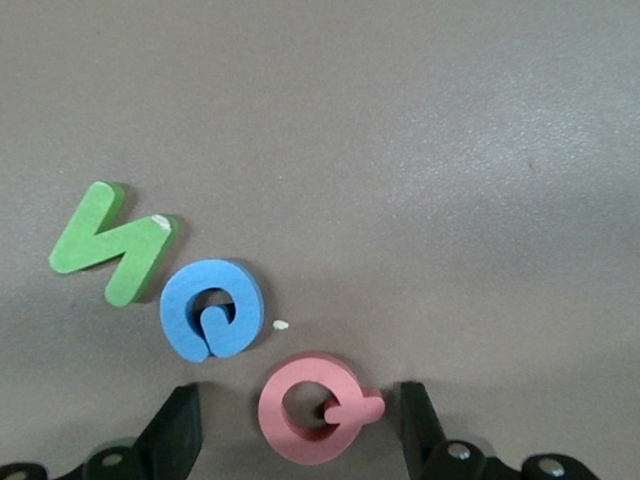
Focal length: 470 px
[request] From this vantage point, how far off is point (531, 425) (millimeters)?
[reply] 151 millimeters
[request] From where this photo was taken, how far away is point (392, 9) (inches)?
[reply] 6.0 inches
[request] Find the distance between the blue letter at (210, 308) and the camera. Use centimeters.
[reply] 14.7 centimeters
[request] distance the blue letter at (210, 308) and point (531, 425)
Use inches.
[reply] 4.3 inches
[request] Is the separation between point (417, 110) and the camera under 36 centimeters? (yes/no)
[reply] yes
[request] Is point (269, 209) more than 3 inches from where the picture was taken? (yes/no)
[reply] yes
